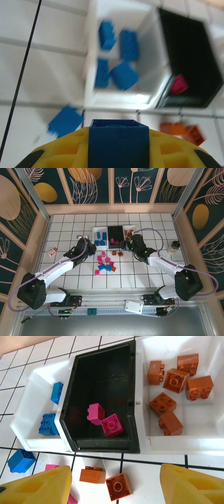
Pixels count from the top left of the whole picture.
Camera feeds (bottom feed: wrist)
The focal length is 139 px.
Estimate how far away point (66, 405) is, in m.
0.227
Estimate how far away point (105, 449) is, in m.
0.221
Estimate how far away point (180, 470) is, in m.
0.078
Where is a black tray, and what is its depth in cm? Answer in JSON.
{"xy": [101, 371], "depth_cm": 29.0}
